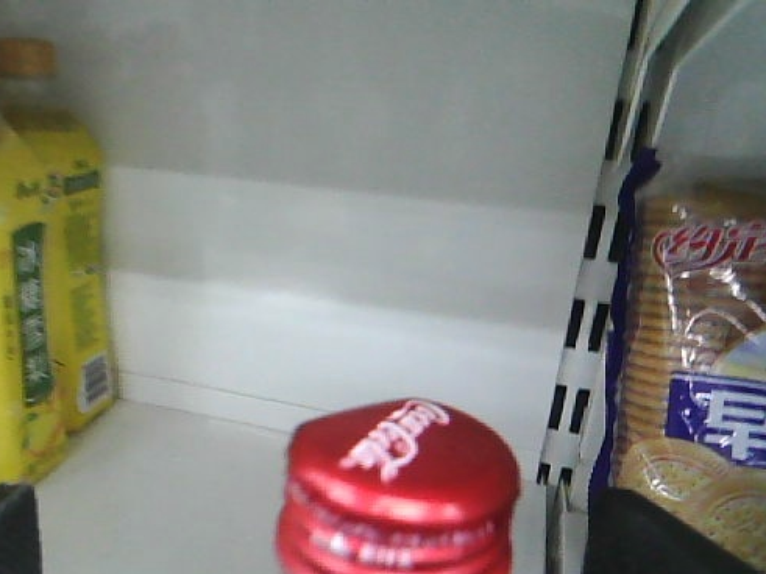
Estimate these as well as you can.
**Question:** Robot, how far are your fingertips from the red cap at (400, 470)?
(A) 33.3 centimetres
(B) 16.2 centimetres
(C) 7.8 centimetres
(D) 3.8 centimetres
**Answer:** D

